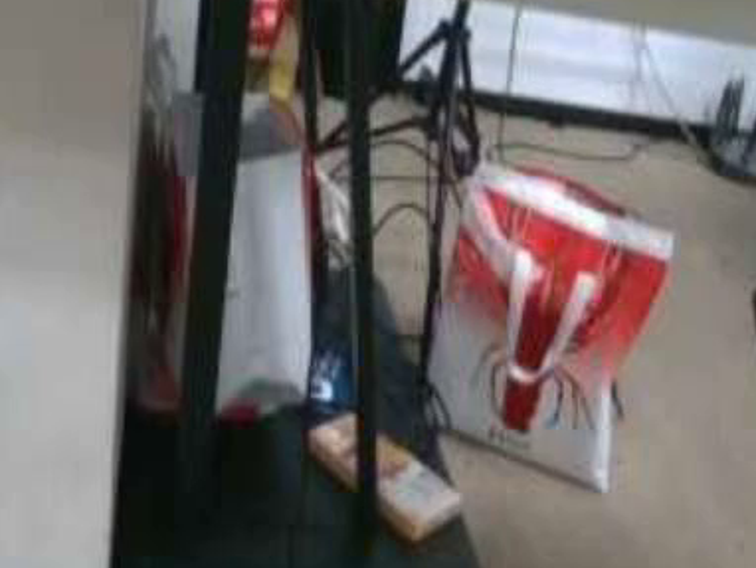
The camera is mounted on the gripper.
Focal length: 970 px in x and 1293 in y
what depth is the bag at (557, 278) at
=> 53.6in
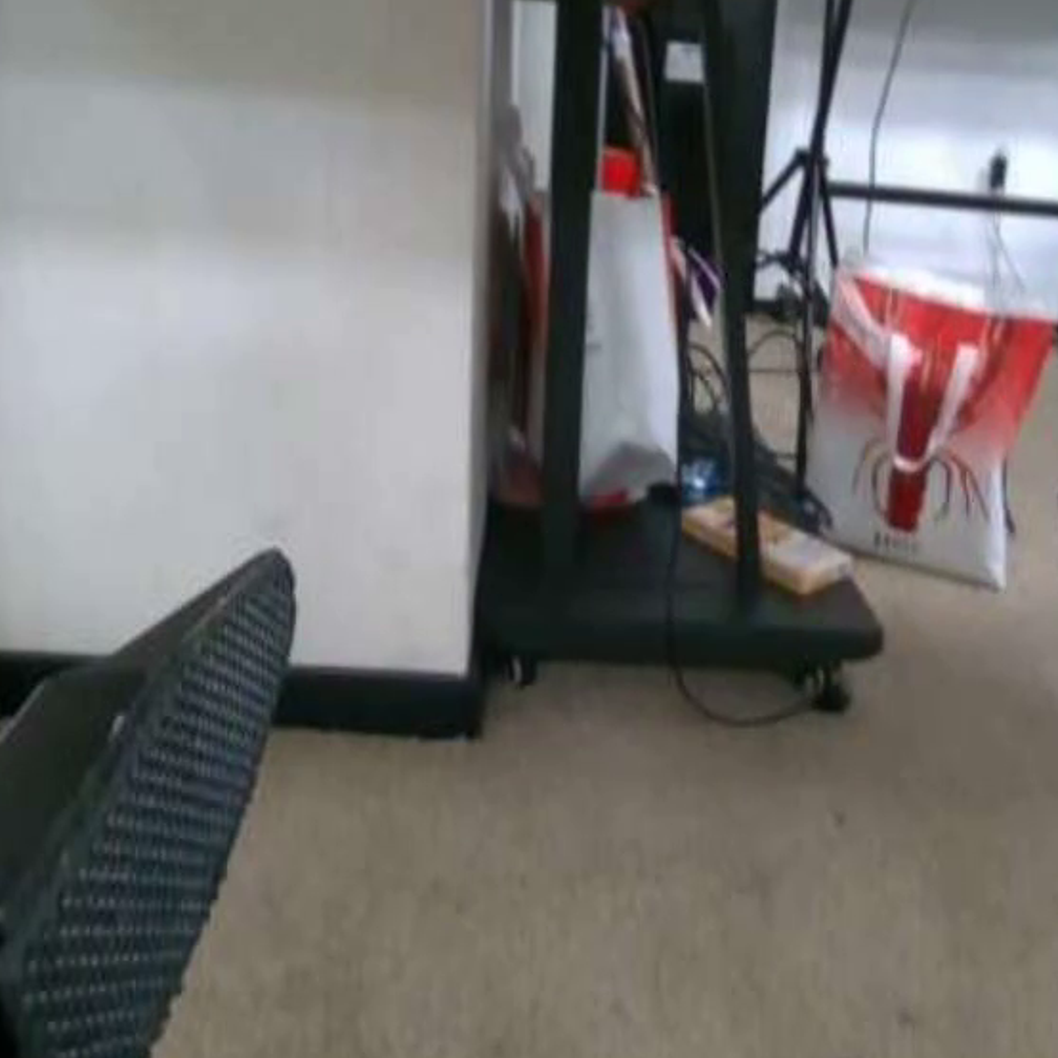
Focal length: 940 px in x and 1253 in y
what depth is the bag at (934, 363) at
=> 49.1in
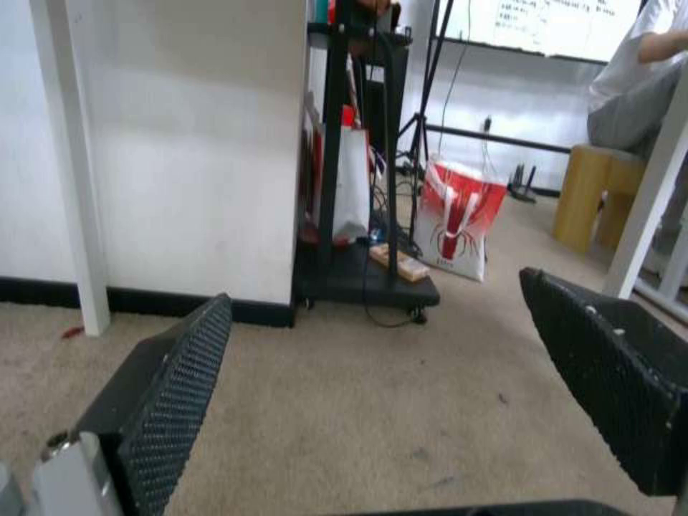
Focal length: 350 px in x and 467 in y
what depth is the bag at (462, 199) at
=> 50.1in
